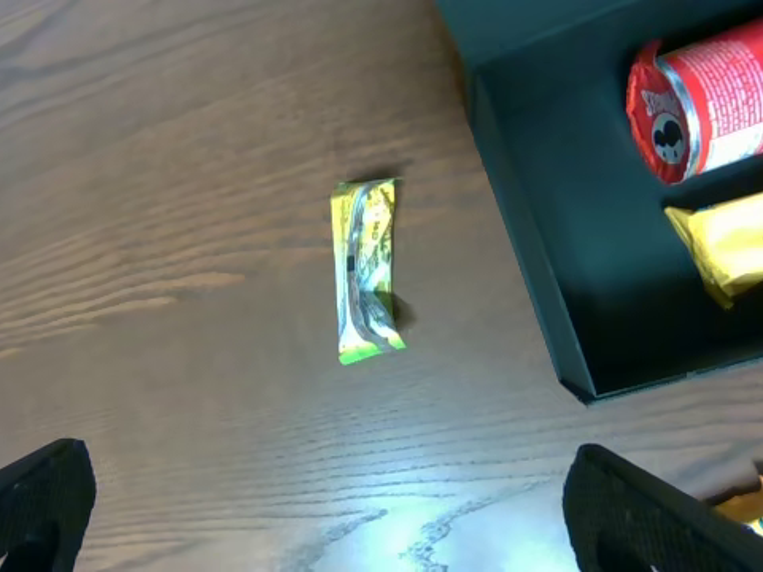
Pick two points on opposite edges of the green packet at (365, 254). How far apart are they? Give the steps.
Real span ≈ 11.5 cm
Endpoints: (363, 182), (370, 357)
Span in the image = sqrt((370 - 363)^2 + (357 - 182)^2) = 175 px
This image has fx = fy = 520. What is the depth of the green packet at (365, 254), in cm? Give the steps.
Depth = focal length * real span / span in the image = 520 * 11.5 / 175 = 34.2 cm
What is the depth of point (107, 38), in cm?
43.5
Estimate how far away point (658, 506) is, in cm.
7.0
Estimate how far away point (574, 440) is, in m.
0.32
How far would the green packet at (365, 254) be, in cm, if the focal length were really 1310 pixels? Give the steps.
Depth = focal length * real span / span in the image = 1310 * 11.5 / 175 = 86.1 cm
